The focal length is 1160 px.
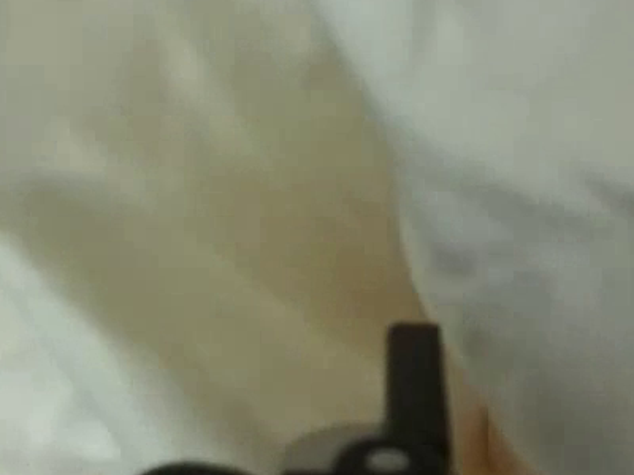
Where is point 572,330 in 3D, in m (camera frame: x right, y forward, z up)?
(0.035, 0.155, -0.013)

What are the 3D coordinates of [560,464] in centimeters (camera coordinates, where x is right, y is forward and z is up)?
(3.4, 15.9, -3.2)

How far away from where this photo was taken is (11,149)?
0.635 ft

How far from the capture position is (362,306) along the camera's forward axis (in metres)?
0.210

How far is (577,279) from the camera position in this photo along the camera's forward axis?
153 millimetres

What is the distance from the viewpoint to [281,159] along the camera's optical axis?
21.1 centimetres

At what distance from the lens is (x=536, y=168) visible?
15.3 cm

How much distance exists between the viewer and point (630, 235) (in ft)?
0.492

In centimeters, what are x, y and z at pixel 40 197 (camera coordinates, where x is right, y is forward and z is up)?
(-4.5, 19.4, 0.6)

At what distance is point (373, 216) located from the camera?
0.214 meters

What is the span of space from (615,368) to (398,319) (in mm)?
62

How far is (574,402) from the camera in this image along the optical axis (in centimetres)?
15.6

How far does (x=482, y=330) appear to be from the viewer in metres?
0.159
